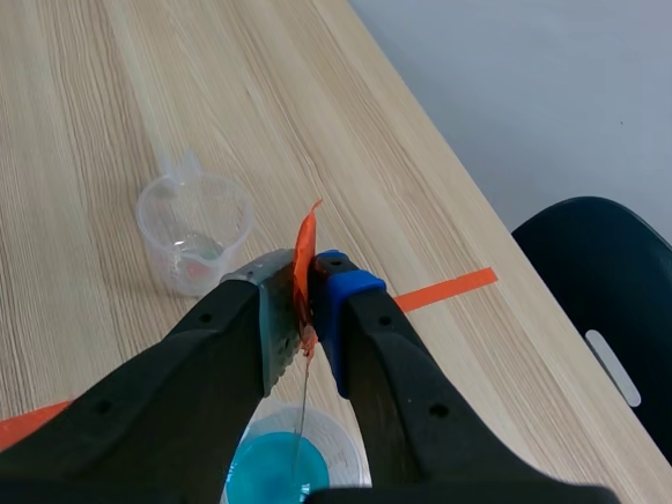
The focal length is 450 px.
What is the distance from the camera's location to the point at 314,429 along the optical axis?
0.376m

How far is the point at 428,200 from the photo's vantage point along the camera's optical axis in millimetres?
585

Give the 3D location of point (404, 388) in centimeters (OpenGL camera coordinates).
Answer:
(1.1, -2.1, -6.9)

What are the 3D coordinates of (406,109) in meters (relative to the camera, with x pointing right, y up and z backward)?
(0.106, 0.214, -0.678)

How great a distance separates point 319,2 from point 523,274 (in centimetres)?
56.9

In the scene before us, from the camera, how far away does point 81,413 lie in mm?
63

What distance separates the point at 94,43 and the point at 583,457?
0.747m

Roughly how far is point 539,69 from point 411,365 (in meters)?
0.990

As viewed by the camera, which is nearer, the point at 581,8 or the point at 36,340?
the point at 36,340

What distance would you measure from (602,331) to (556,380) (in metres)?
0.160

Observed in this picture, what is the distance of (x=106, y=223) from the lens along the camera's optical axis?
45.4cm

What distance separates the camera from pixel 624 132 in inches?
37.85

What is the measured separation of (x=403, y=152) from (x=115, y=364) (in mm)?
435

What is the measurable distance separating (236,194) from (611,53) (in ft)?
2.678

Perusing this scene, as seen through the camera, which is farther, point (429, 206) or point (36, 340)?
point (429, 206)

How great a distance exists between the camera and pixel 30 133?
1.600ft

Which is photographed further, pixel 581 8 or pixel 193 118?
pixel 581 8

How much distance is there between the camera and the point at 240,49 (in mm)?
653

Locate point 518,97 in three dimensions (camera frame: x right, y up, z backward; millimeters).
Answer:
(390, 329, -951)

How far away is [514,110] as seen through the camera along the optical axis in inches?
38.40

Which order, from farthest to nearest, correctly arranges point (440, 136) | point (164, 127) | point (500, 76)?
point (500, 76)
point (440, 136)
point (164, 127)

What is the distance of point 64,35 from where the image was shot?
578mm

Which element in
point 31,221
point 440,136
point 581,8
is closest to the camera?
point 31,221
